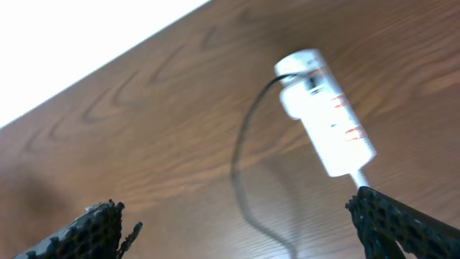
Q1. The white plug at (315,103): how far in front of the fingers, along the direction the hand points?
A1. 10.0 inches

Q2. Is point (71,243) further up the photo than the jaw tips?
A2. no

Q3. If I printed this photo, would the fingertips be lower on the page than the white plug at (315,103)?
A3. yes

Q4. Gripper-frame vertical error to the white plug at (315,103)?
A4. 1.4 inches down

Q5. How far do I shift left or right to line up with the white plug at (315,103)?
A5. 5.0 inches to the right

